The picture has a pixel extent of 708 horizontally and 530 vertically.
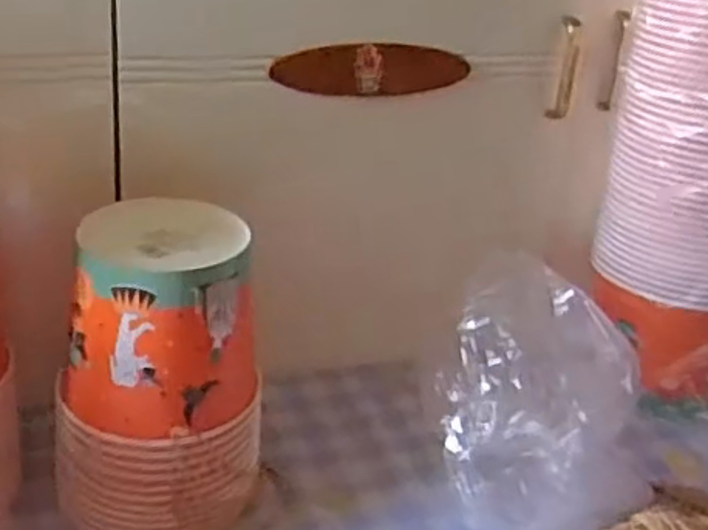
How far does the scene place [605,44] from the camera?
2.832 ft

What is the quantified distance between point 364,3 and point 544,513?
1.702 feet

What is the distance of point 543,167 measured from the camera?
90.3 centimetres

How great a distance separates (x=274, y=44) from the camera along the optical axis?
0.92 meters

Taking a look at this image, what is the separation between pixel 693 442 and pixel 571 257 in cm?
21.7

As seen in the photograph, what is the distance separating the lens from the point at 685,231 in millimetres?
821

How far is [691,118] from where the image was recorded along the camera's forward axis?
0.77 metres

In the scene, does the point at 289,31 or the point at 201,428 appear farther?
the point at 289,31

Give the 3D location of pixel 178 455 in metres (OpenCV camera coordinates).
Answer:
(-0.132, 0.141, 0.666)

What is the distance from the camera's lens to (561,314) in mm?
731

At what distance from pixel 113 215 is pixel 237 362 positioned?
150 mm

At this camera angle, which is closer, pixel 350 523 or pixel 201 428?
pixel 201 428

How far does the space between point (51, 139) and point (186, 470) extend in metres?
0.61

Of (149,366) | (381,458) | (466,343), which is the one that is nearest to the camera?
(149,366)

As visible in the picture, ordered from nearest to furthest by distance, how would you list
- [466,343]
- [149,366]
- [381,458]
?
[149,366] < [466,343] < [381,458]

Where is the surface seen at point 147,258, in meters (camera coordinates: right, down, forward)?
(-0.153, -0.005, 0.642)

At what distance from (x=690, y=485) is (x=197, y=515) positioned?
18.22 inches

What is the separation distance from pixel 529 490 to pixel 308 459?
0.21 meters

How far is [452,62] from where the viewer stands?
2.577 feet

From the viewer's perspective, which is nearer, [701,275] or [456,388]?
[456,388]

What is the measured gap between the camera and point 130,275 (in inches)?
24.60

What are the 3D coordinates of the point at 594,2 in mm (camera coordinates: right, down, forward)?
(238, -260, 842)

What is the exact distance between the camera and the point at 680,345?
0.89 m
